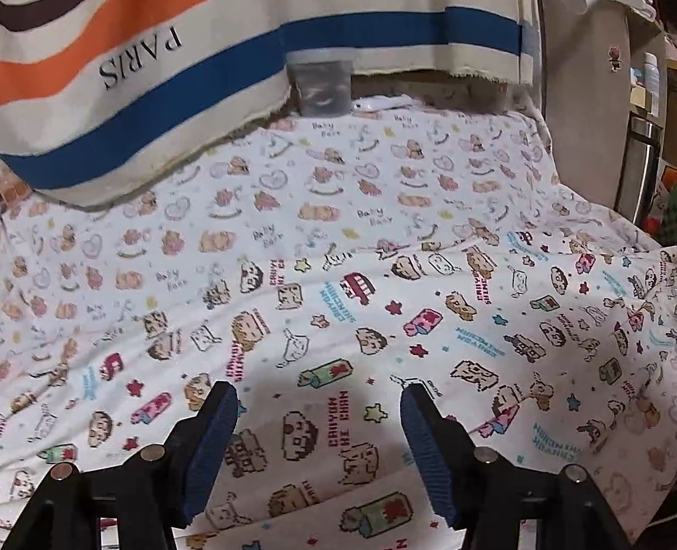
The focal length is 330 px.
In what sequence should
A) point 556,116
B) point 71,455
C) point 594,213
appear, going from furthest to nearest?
point 556,116 > point 594,213 > point 71,455

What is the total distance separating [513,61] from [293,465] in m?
0.61

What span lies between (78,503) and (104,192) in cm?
40.1

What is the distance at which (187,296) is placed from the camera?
0.35 m

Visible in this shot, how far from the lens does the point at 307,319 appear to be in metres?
0.26

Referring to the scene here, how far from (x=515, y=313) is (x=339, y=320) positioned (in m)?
0.16

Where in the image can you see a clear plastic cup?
(319, 88)

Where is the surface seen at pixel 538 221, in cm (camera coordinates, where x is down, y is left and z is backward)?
(-9.0, -31.9, -45.7)

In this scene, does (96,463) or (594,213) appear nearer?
(96,463)

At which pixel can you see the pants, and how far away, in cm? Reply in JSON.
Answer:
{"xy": [371, 330], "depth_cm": 25.7}

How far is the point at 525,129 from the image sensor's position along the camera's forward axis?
542mm

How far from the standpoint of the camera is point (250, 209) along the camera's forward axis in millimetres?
372

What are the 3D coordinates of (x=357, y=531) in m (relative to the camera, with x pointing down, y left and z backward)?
(0.129, -0.012, -0.131)

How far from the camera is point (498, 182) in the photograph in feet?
1.51

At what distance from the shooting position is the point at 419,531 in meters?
0.13

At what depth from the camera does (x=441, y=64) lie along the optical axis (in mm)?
462

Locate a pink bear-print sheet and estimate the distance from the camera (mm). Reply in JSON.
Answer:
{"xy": [263, 196], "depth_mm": 380}

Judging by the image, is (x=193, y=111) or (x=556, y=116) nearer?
(x=193, y=111)

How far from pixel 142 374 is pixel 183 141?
286 mm

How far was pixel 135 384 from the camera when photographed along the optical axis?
215 millimetres
